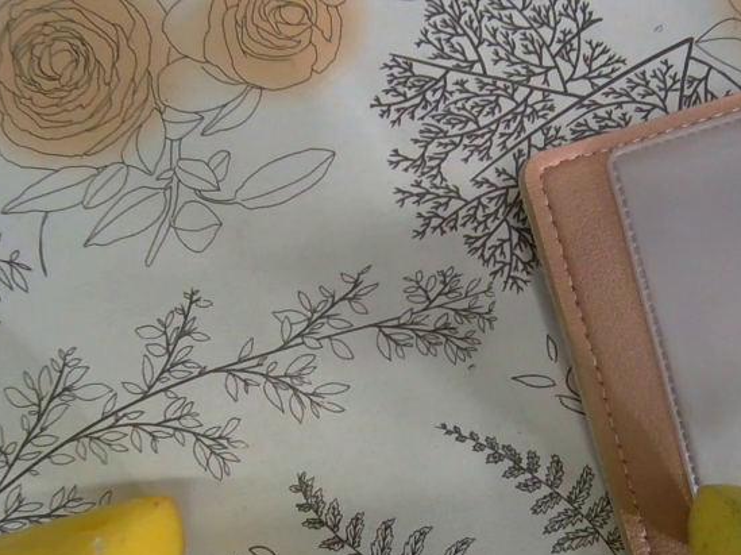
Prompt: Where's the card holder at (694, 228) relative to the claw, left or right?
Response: Right

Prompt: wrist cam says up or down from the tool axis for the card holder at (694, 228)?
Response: Up

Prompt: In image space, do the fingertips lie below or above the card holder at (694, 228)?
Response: Below

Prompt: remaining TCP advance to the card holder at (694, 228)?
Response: 2.5 centimeters

